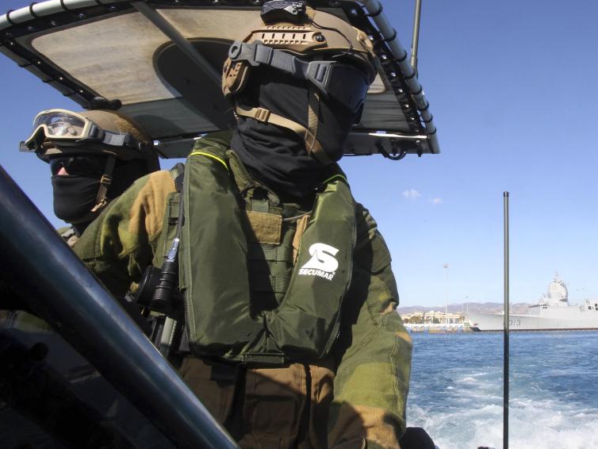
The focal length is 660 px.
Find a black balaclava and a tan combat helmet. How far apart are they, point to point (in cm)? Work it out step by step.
Black balaclava: pixel (284, 143), depth: about 113.0 cm
Tan combat helmet: pixel (302, 60), depth: about 114.5 cm
Gap across the image: about 14.7 cm
Depth gap = 114.5 - 113.0 = 1.5 cm
Distance = sqrt(gap across the image^2 + depth gap^2) = sqrt(14.7^2 + 1.5^2) = 14.8 cm
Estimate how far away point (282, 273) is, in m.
1.089
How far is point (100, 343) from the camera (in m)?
0.575
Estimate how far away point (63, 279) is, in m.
0.553
